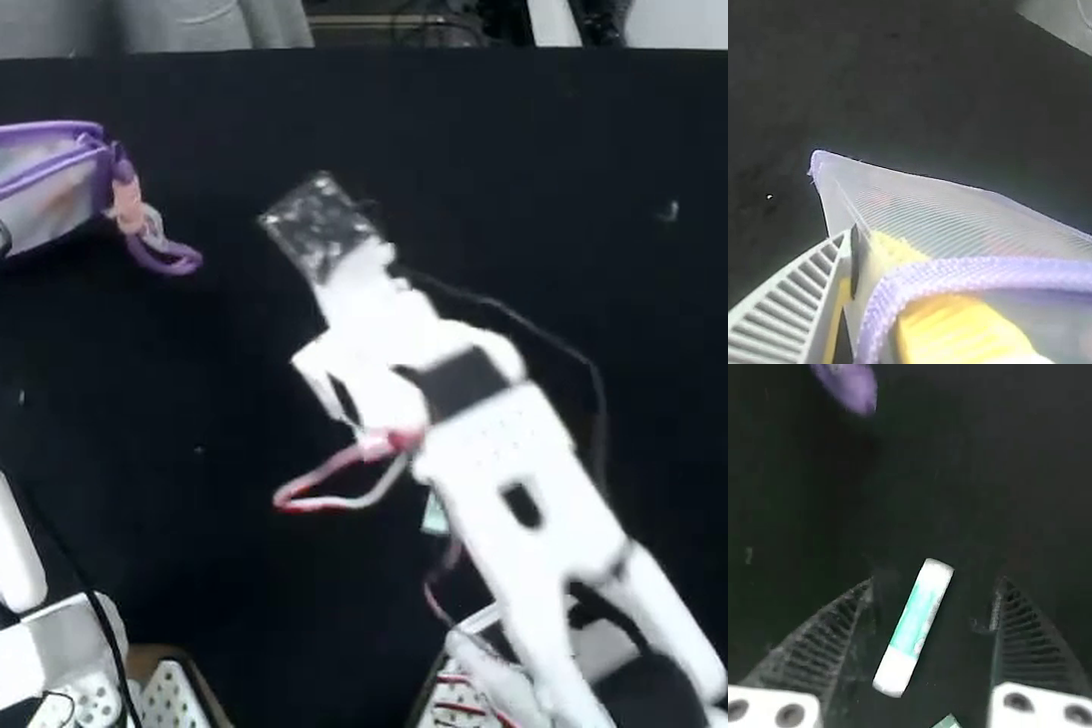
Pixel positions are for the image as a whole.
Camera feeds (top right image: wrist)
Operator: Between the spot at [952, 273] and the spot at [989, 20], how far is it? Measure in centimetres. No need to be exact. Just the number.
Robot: 30
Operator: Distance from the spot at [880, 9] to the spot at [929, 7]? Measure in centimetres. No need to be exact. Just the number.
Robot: 4
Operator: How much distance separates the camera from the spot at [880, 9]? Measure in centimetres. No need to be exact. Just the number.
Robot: 35
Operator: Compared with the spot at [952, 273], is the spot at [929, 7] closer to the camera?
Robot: No.
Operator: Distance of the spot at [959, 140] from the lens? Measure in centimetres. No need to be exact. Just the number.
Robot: 33
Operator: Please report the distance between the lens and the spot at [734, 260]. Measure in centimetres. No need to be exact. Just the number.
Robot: 28
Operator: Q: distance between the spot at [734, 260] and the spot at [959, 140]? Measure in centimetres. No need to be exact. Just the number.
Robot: 17
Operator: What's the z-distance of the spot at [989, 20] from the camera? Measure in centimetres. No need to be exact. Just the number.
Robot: 36
